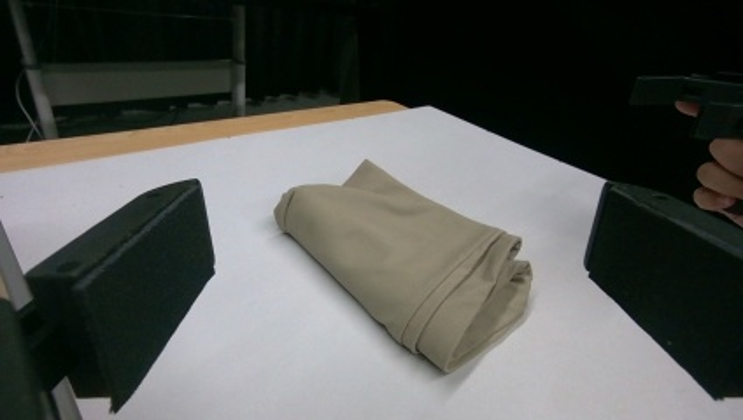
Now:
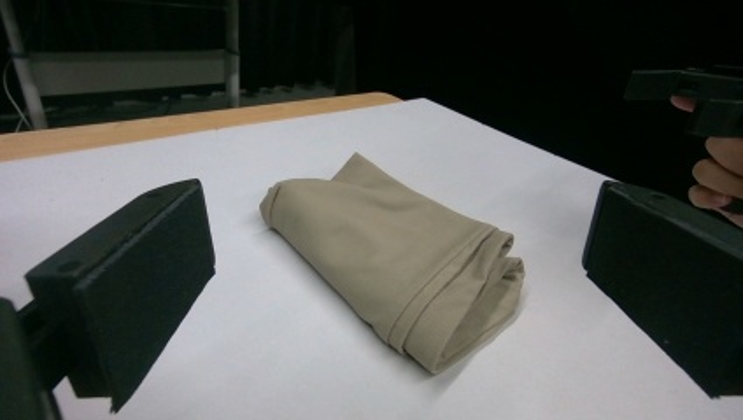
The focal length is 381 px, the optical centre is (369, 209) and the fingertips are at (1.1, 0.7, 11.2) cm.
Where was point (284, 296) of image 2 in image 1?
[299, 298]
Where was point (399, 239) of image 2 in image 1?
[411, 242]
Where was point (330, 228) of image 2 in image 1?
[343, 232]
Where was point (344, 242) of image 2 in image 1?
[357, 245]
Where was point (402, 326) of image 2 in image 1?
[414, 326]
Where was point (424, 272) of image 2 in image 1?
[436, 274]
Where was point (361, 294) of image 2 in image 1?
[375, 296]
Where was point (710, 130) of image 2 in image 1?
[713, 133]
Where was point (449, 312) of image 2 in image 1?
[460, 313]
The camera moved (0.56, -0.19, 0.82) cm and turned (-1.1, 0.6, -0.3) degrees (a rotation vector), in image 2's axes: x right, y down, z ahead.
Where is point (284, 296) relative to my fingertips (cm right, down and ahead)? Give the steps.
Same point in image 1: (299, 298)
Lens distortion: small
Without the rotation = (299, 298) rotated by (1.1, -0.6, 0.3) degrees = (295, 290)
Parallax in x = 295 - 284 = 11 px
Pixels from centre = 295 - 369 = -74 px
Depth = (focal length * move right - pixels from centre * move ahead) / parallax = (381 * 0.56 - (-74) * 0.82) / 11 = (213.36 - (-60.68)) / 11 = 274.04 / 11 = 24.9 cm
Right of the camera = (x - centre x) * depth / focal length = (284 - 369) * 24.9 / 381 = -5.6 cm
Down from the camera = (y - centre y) * depth / focal length = (296 - 209) * 24.9 / 381 = 5.7 cm
From the fingertips = (right, down, depth) - fingertips = (-5.6, 5.7, 24.9) - (1.1, 0.7, 11.2) = (-6.7, 5.0, 13.7) cm
Between the fingers? no
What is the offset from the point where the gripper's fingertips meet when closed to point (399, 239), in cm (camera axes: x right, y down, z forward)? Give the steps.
Same point in image 1: (411, 242)
Lens distortion: small
Without the rotation = (411, 242) rotated by (1.1, -0.6, 0.3) degrees = (407, 235)
Parallax in x = 407 - 399 = 8 px, too small to triangulate
Depth ~ 26.7 cm
Right of the camera = (x - centre x) * depth / focal length = (399 - 369) * 26.7 / 381 = 2.1 cm
Down from the camera = (y - centre y) * depth / focal length = (239 - 209) * 26.7 / 381 = 2.1 cm
From the fingertips = (right, down, depth) - fingertips = (2.1, 2.1, 26.7) - (1.1, 0.7, 11.2) = (1.0, 1.4, 15.5) cm
Between the fingers? no
